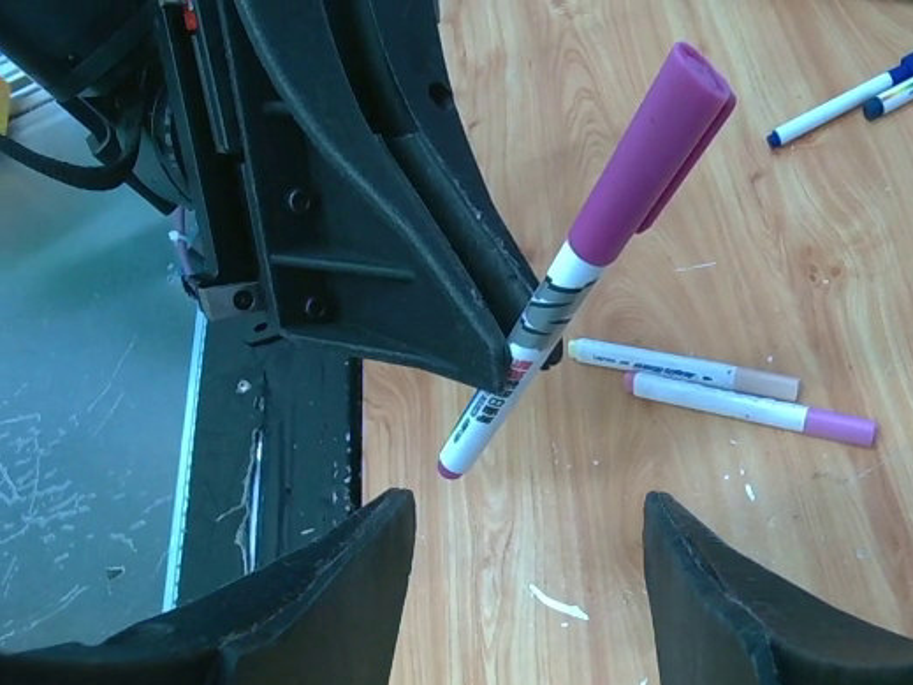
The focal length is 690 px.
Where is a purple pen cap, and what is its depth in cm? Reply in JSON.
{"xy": [688, 104], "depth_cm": 10.5}
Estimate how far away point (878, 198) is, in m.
0.360
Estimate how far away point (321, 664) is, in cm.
9.1
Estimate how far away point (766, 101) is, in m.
0.408
